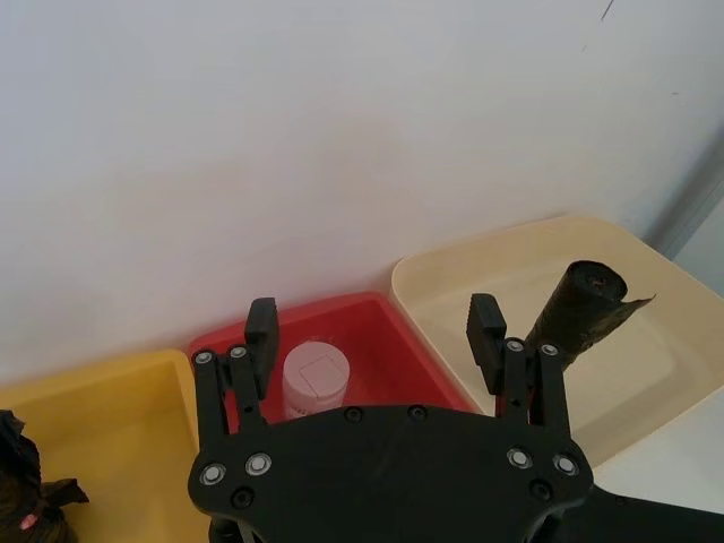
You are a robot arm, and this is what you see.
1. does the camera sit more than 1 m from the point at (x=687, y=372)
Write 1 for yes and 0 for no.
0
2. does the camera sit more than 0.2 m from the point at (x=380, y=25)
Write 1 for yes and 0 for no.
1
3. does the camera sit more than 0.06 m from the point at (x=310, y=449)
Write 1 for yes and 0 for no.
1
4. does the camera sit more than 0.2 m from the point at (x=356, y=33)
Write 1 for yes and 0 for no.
1
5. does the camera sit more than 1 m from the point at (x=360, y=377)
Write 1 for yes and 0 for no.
0
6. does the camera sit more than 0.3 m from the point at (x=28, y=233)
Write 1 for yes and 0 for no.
0
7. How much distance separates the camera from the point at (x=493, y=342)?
0.155 m
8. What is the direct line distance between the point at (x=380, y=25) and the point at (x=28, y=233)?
0.240 m
